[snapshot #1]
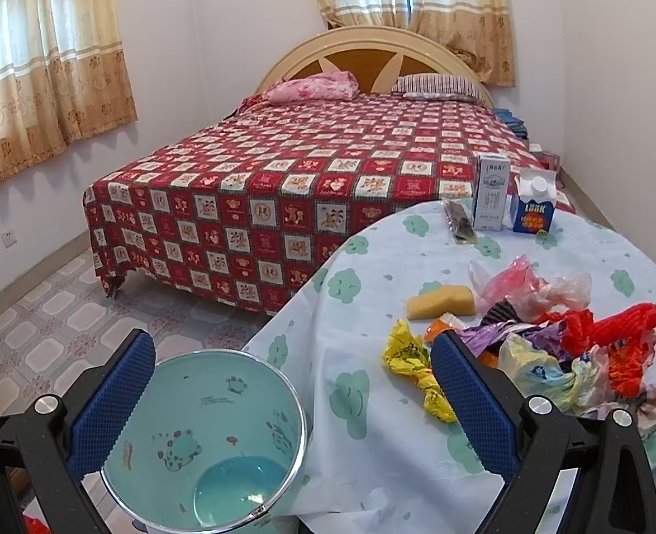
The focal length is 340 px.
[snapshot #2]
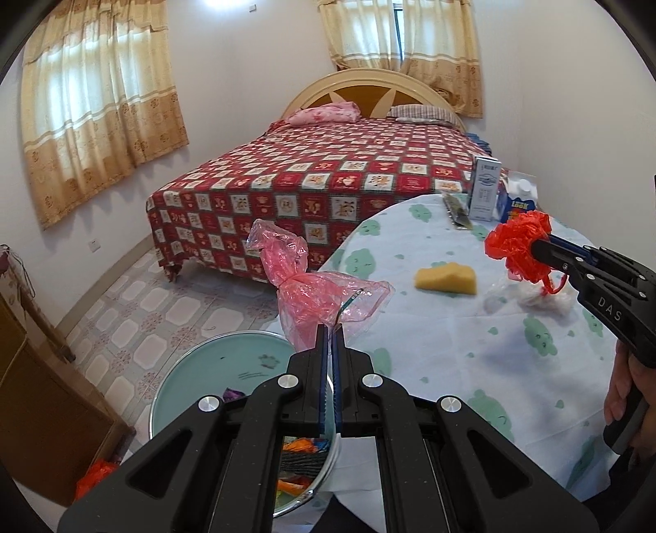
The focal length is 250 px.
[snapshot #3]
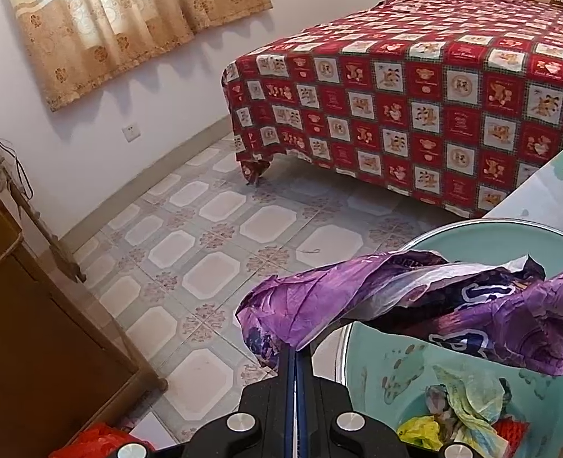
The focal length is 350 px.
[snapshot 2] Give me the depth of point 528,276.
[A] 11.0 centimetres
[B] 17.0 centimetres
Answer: [B]
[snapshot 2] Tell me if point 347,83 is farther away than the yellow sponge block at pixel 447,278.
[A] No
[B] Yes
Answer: [B]
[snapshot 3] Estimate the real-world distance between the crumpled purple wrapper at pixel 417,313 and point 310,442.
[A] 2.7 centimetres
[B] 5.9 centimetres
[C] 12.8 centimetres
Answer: [B]
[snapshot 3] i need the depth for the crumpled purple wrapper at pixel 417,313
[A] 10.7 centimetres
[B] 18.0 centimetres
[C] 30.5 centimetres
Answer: [A]
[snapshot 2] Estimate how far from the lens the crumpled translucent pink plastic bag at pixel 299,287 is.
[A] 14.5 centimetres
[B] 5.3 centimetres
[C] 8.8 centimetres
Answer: [A]
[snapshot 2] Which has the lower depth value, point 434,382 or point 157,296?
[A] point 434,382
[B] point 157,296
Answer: [A]
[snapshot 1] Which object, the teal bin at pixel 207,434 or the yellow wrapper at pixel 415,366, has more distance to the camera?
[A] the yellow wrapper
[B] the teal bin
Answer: [B]
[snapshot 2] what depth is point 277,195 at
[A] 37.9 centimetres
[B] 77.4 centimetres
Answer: [B]
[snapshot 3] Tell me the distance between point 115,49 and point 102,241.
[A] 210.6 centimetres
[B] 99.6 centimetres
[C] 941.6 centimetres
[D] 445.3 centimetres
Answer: [B]
